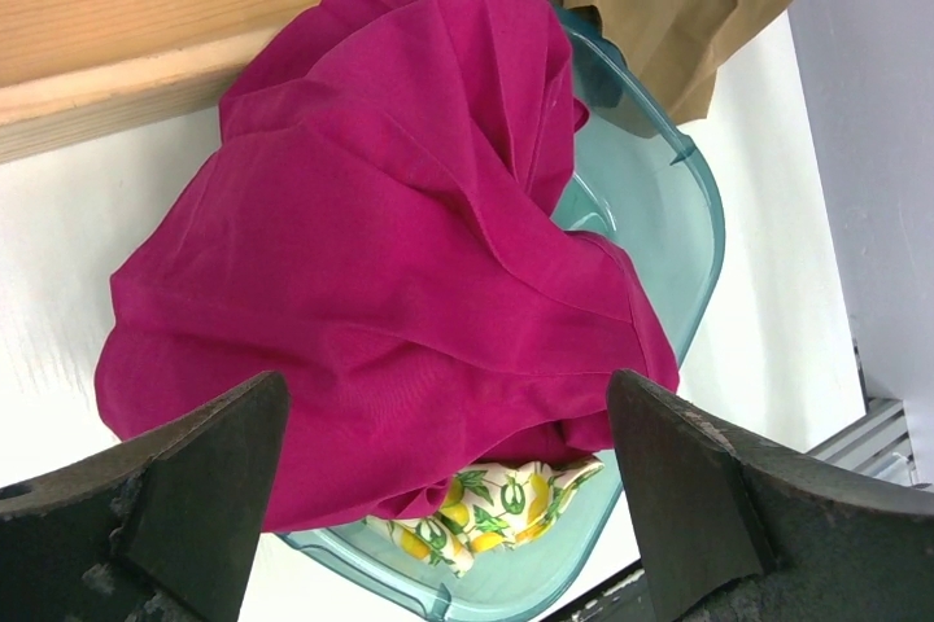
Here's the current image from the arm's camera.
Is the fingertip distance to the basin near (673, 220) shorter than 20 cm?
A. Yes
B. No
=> B
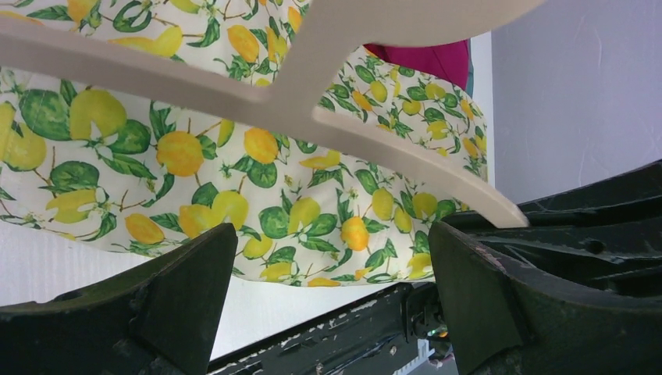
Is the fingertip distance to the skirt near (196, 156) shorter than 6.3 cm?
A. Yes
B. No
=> B
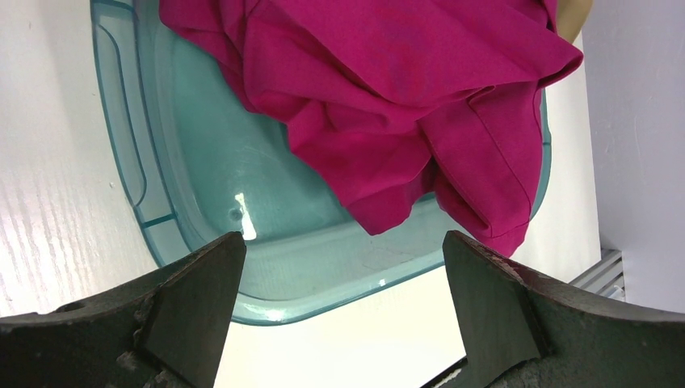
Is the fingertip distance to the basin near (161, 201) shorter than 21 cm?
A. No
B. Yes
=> B
